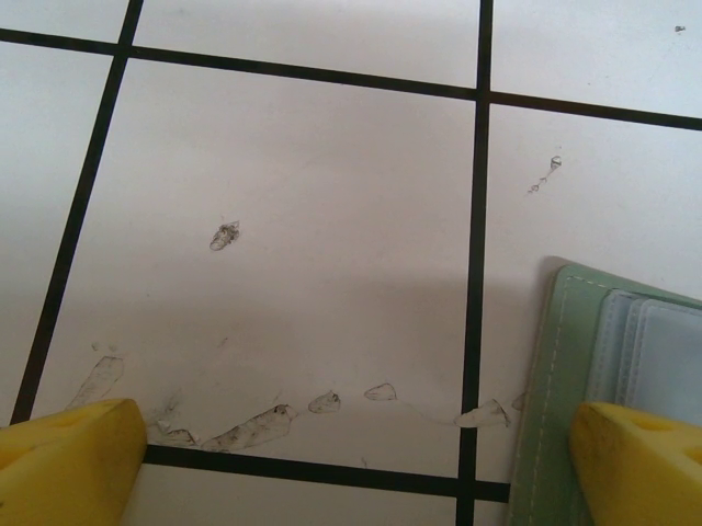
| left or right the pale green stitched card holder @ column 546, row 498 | right |
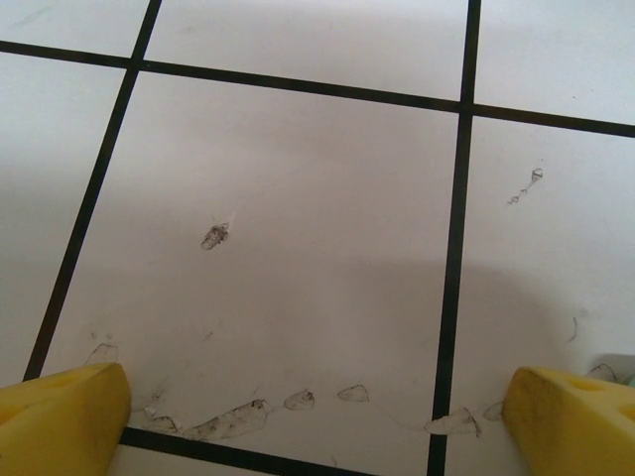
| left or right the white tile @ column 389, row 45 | right |
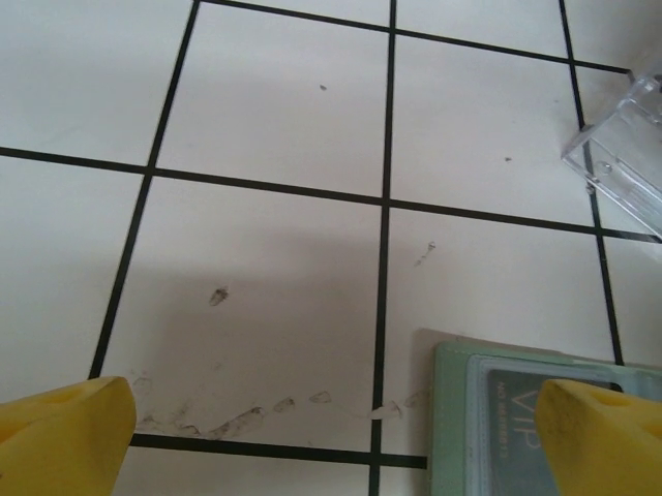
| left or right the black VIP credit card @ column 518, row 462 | right |
